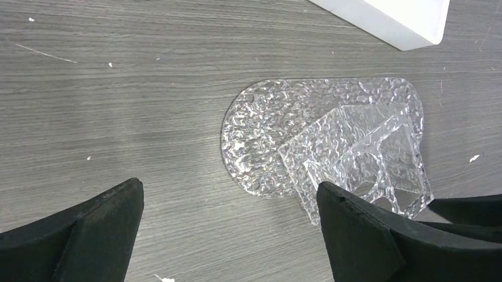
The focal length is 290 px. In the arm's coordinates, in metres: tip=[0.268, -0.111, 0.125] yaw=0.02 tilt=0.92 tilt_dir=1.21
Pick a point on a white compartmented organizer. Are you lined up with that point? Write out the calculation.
White compartmented organizer: pixel (416, 10)
Where the gripper would land if it went straight down: (172, 164)
Offset right in the picture: about 0.293 m
Offset up in the picture: about 0.177 m
Picture right, in the arm's axes = (cos(yaw), sin(yaw)) = (cos(0.02), sin(0.02)) = (1.000, 0.020)
Picture up, in the arm's axes = (-sin(yaw), cos(yaw)) = (-0.020, 1.000)
Move = offset right * picture right + offset up * picture up = 0.293 * (1.000, 0.020) + 0.177 * (-0.020, 1.000) = (0.289, 0.183) m
New position = tip + move = (0.268, -0.111) + (0.289, 0.183) = (0.557, 0.072) m
Distance to move = sqrt(0.289^2 + 0.183^2) = 0.342 m
Lined up (within 0.02 m)? 0.342 >= 0.02, so no
